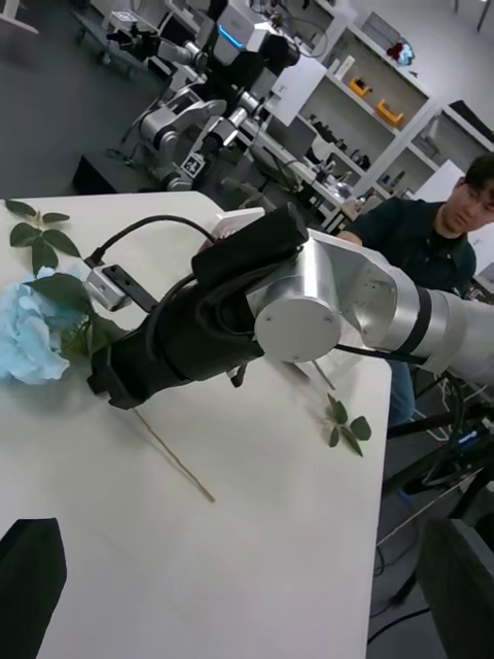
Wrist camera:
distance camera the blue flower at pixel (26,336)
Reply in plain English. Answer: 14.3 inches or so.
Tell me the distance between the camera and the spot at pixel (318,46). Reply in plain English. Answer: That's 183.7 inches.
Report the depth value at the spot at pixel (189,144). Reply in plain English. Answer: Depth: 85.4 inches.
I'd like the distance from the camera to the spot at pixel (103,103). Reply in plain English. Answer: Looks like 142.5 inches.
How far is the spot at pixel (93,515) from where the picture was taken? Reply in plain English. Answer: Maybe 14.0 inches.
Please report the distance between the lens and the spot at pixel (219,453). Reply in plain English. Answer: I'd say 19.7 inches.
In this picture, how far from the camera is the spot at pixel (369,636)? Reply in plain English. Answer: The spot at pixel (369,636) sits about 56.5 inches away.
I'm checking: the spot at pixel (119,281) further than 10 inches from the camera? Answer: yes
